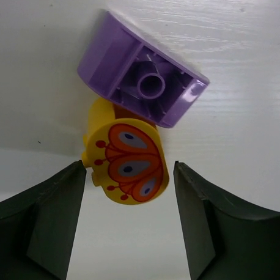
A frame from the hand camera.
lateral correction for the purple lego at x=143, y=81 (centimetres; count right as positive): 0.9
end effector to the purple lego at x=143, y=81 axial (centimetres): 0.8
camera range to the yellow lego at x=128, y=163 (centimetres): 12.7
